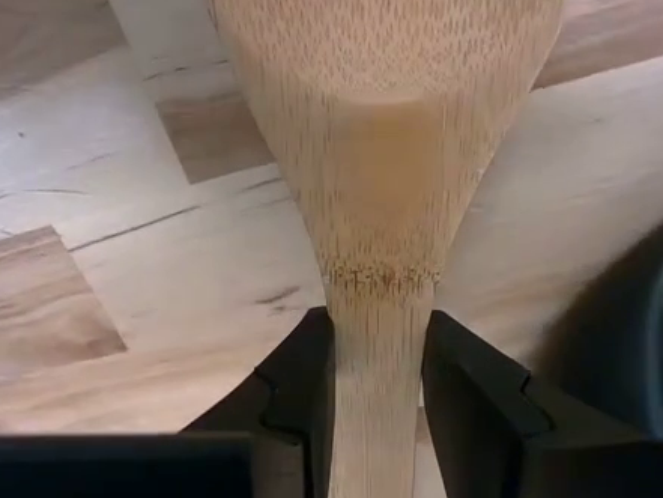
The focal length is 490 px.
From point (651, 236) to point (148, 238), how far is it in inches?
5.02

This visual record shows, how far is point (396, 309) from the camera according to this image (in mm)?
98

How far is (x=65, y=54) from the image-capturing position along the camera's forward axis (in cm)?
10.3

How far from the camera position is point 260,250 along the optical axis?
0.126 metres

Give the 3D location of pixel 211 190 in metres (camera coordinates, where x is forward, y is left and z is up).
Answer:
(0.118, 0.029, 0.014)

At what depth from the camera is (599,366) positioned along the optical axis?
0.456ft

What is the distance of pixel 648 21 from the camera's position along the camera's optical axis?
9.7 centimetres

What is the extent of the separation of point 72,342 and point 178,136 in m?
0.075

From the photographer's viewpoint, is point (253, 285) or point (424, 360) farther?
point (253, 285)

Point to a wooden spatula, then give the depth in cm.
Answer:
(379, 154), 8.6 cm

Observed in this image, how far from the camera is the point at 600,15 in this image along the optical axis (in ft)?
0.318

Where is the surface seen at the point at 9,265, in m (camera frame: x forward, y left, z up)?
(0.131, 0.088, -0.004)

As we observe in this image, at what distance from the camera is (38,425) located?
163mm

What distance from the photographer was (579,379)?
142 mm

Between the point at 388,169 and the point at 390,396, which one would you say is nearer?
the point at 388,169

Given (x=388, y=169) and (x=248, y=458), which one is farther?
(x=388, y=169)

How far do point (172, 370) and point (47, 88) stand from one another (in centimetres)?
8.5

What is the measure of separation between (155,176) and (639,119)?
112 mm
